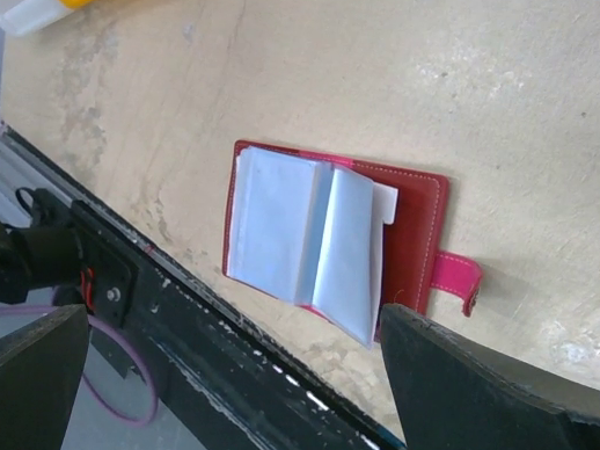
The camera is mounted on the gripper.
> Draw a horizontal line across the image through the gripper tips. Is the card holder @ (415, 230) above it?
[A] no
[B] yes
B
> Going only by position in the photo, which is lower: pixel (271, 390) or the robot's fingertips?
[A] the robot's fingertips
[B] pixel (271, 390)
B
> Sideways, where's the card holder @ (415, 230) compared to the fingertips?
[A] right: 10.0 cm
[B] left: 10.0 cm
A
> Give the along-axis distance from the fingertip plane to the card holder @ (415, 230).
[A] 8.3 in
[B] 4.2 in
B
